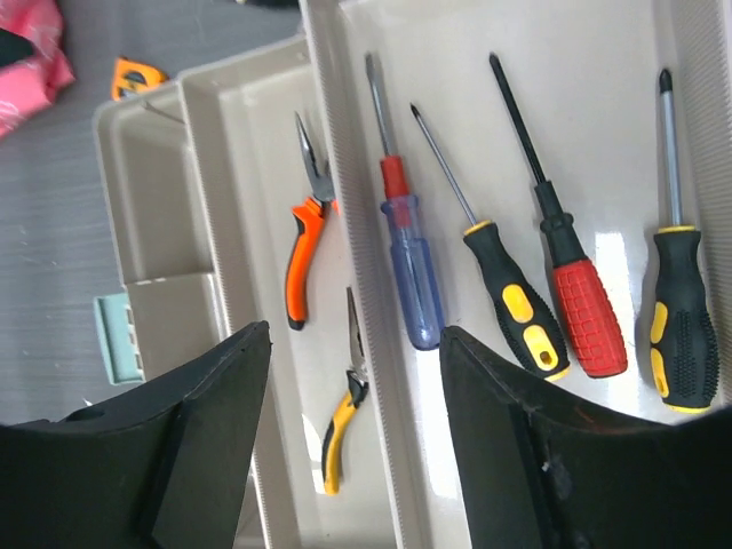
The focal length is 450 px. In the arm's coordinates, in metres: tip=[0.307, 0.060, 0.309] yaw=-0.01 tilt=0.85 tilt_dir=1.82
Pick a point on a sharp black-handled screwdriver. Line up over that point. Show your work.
Sharp black-handled screwdriver: at (684, 355)
Going straight down, the gripper lands at: (404, 303)
Gap right in the image ~ 0.127 m
Gap up in the image ~ -0.018 m
Image right, in the arm's axes = (cos(yaw), sin(yaw)) = (cos(-0.01), sin(-0.01)) = (1.000, -0.010)
Image up, in the arm's axes = (-sin(yaw), cos(yaw)) = (0.010, 1.000)
Move = gap right * image right + gap up * image up = 0.127 * (1.000, -0.010) + (-0.018) * (0.010, 1.000) = (0.127, -0.019) m
Target = tip + move = (0.307, 0.060) + (0.127, -0.019) = (0.434, 0.041) m
Distance to move = sqrt(0.127**2 + (-0.019)**2) = 0.128 m
Lined up to begin with (within 0.02 m)? 0.128 >= 0.02, so no
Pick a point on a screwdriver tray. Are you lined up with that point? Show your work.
Screwdriver tray: at (243, 157)
Going straight down, the gripper lands at: (404, 303)
Gap right in the image ~ -0.139 m
Gap up in the image ~ 0.101 m
Image right, in the arm's axes = (cos(yaw), sin(yaw)) = (cos(-0.01), sin(-0.01)) = (1.000, -0.010)
Image up, in the arm's axes = (-sin(yaw), cos(yaw)) = (0.010, 1.000)
Move = gap right * image right + gap up * image up = -0.139 * (1.000, -0.010) + 0.101 * (0.010, 1.000) = (-0.138, 0.102) m
Target = tip + move = (0.307, 0.060) + (-0.138, 0.102) = (0.169, 0.162) m
Distance to move = sqrt((-0.138)**2 + 0.102**2) = 0.172 m
Lined up (within 0.02 m)? 0.172 >= 0.02, so no
